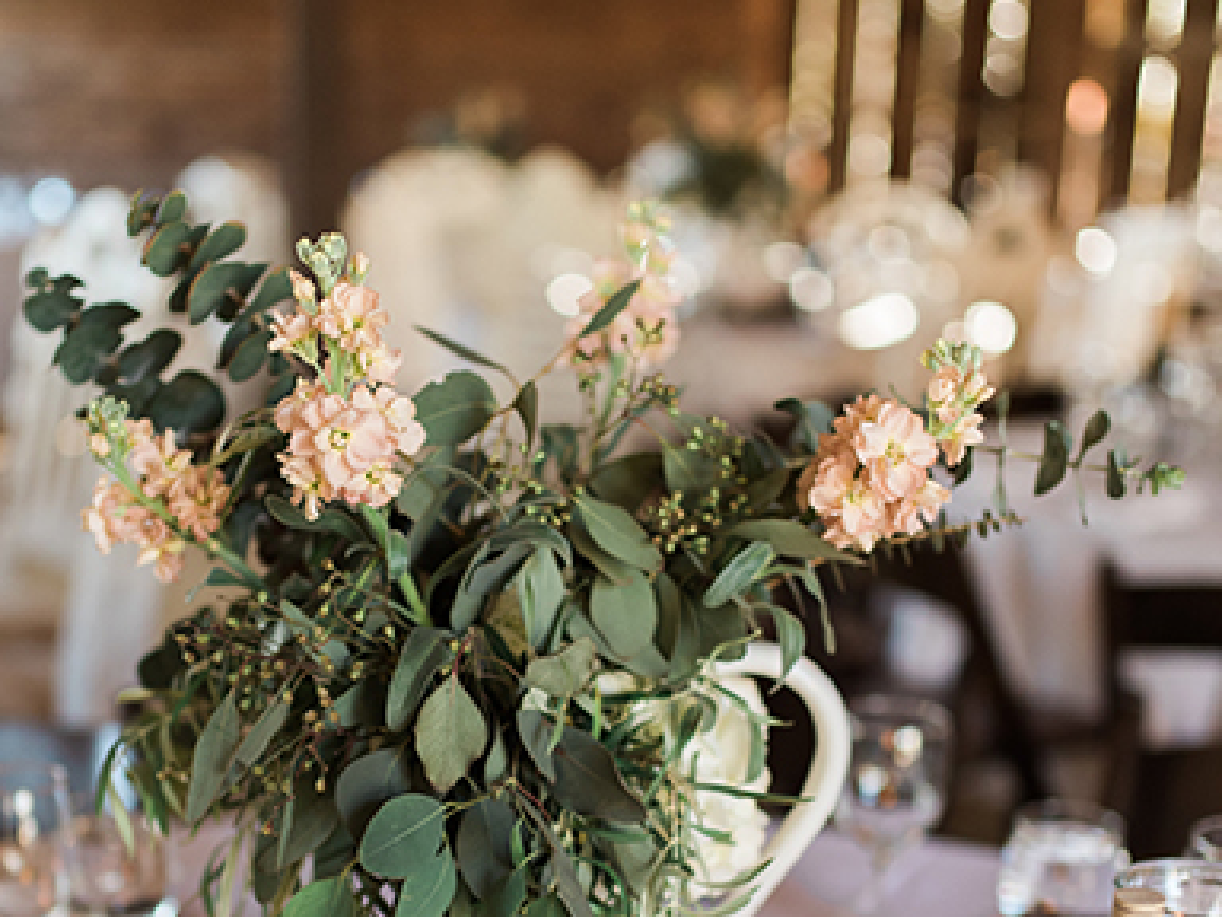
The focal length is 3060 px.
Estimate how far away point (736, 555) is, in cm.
126.3
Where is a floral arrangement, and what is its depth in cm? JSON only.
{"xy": [475, 616], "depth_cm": 125.7}
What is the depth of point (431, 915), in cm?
123.2
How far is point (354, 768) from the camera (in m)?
1.234
